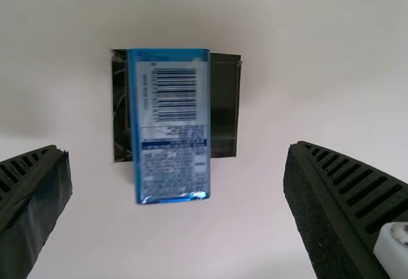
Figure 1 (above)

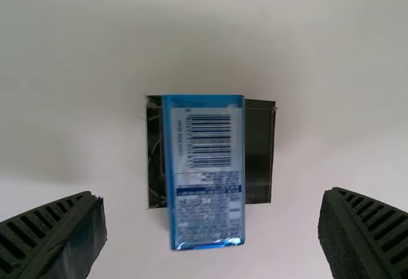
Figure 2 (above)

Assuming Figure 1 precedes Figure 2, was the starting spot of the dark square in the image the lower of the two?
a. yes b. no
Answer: b
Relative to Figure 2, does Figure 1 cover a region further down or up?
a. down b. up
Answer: a
